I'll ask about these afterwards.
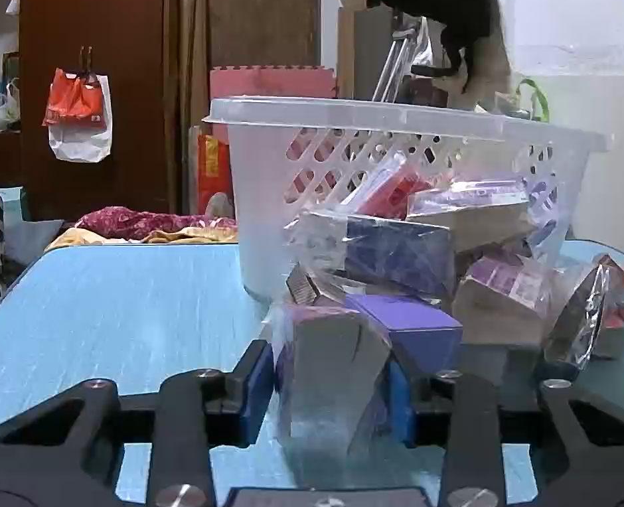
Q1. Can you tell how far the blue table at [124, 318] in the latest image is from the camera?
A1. 0.288 m

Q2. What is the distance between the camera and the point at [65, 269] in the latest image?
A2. 0.357 m

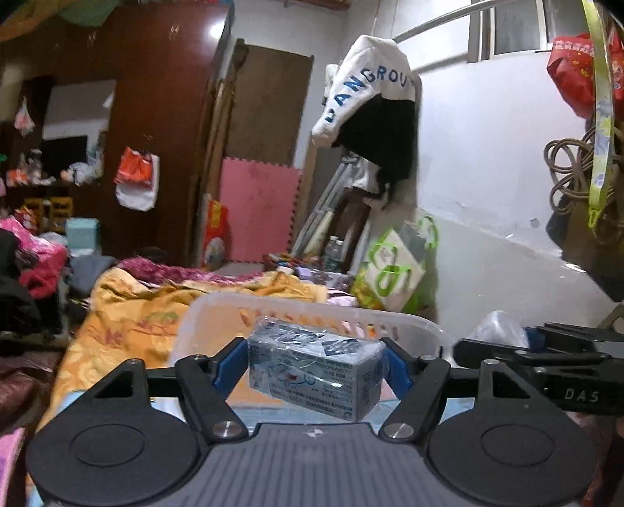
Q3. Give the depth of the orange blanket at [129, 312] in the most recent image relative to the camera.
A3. 0.817 m

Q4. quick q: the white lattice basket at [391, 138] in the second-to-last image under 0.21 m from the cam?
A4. no

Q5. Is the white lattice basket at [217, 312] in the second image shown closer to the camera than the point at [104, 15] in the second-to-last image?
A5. yes

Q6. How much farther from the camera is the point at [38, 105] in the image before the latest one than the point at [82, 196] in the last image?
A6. 0.400 m

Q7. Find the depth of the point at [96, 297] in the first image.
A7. 0.315 m

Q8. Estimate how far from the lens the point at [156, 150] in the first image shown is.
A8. 2.305 m

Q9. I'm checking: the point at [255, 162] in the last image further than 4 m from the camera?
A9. no

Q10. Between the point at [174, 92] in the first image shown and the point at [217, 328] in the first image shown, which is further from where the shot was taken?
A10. the point at [174, 92] in the first image shown

